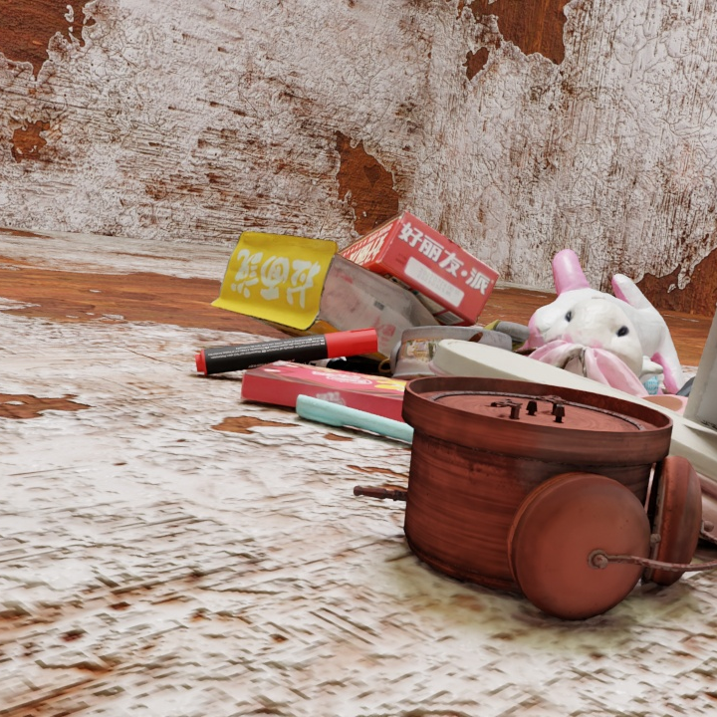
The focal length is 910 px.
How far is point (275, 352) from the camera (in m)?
0.731
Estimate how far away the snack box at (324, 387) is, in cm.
68.0
